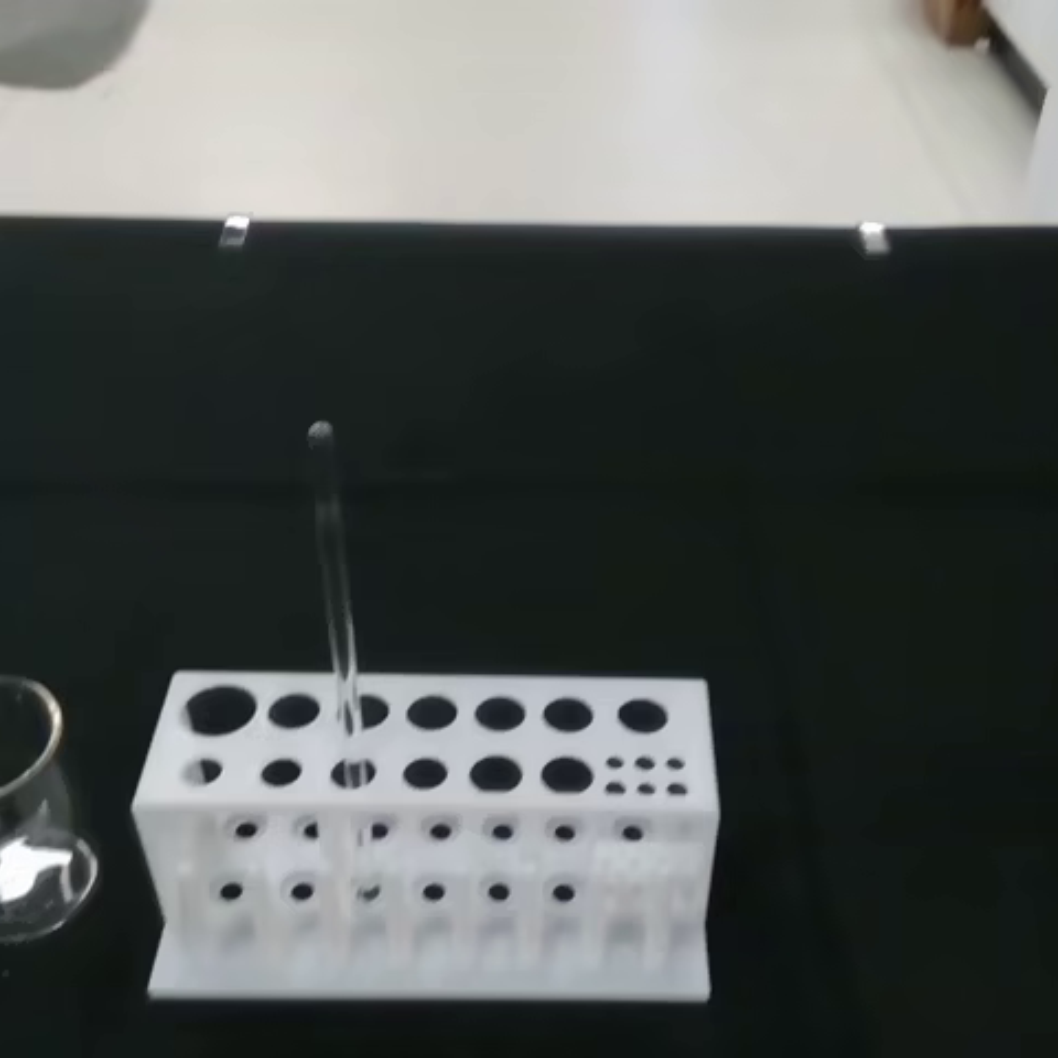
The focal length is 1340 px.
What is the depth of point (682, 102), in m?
3.038
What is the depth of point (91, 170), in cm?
265.0
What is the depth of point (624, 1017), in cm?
55.6
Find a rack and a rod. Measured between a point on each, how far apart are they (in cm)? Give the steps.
Rack: at (444, 887), depth ≈ 59.2 cm
Rod: at (336, 585), depth ≈ 49.8 cm
Difference in the image plane ≈ 13.9 cm
Depth difference = 59.2 - 49.8 = 9.4 cm
Total distance = sqrt(difference in the image plane^2 + depth difference^2) = sqrt(13.9^2 + 9.4^2) = 16.8 cm
